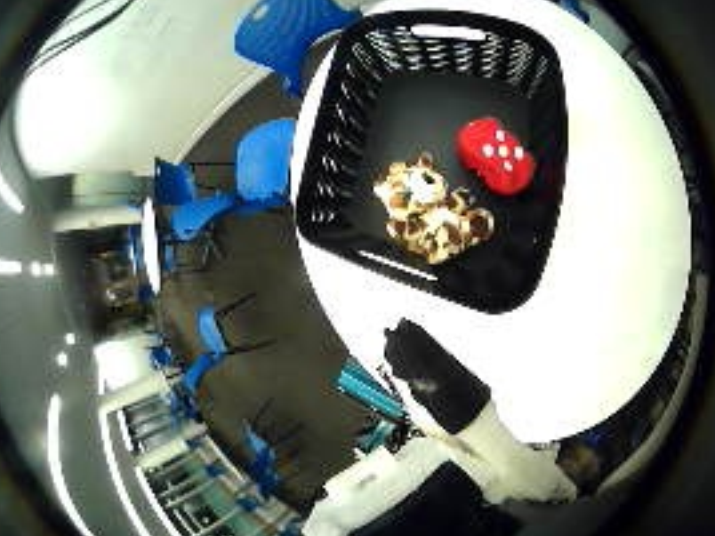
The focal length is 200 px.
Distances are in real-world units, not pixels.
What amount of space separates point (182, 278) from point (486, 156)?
13.887ft

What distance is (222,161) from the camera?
1.891m

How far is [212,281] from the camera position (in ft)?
7.428

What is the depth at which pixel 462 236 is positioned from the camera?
23.2 cm

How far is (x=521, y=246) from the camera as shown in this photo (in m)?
0.200

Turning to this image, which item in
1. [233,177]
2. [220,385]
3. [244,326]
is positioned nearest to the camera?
[233,177]

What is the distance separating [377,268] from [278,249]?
5.242ft

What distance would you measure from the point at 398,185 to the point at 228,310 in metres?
1.870

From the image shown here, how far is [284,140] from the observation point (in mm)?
832

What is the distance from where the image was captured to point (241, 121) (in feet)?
5.570

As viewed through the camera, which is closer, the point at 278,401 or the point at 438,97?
the point at 438,97

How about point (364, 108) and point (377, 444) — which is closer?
point (364, 108)

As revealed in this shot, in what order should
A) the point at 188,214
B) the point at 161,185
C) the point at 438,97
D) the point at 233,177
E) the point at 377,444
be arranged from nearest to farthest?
the point at 438,97 → the point at 377,444 → the point at 188,214 → the point at 161,185 → the point at 233,177

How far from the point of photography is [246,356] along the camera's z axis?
2120mm

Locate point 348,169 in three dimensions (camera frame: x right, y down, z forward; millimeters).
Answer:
(-14, -170, 323)

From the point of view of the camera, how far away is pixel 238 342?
84.64 inches

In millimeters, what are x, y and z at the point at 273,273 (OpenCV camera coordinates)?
(-758, 50, 1713)

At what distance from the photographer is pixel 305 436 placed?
1897 mm

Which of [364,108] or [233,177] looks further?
[233,177]

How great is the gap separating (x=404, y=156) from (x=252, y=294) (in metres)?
1.883

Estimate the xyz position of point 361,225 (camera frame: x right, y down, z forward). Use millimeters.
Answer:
(8, -77, 356)

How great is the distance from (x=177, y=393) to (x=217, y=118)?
6.483 meters

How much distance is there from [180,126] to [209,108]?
1.978 feet
